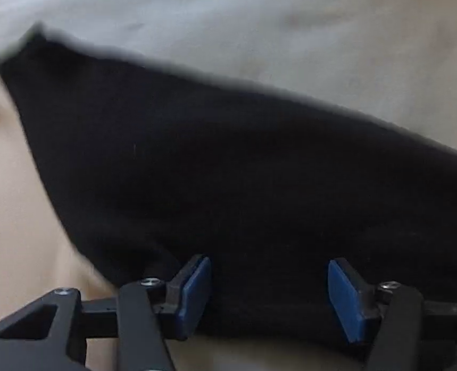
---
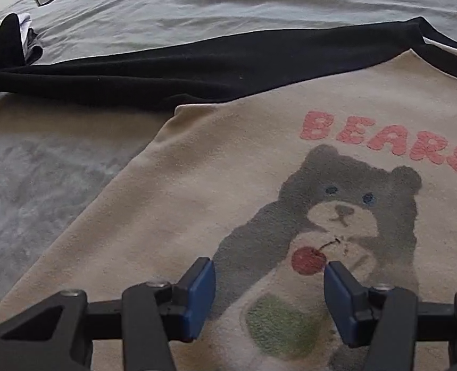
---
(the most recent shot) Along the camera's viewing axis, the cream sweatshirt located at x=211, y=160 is 0.242 meters out.
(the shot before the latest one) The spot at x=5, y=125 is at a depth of 0.233 meters.
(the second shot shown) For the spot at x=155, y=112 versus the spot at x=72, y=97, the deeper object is the spot at x=72, y=97.
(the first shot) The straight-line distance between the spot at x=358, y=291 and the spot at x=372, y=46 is 0.225 meters.
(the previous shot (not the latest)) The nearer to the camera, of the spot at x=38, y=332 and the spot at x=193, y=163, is the spot at x=38, y=332.
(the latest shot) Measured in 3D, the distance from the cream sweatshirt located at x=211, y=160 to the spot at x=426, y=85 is 0.155 meters.
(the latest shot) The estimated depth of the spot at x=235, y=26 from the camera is 0.388 meters.
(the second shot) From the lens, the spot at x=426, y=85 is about 0.243 meters away.
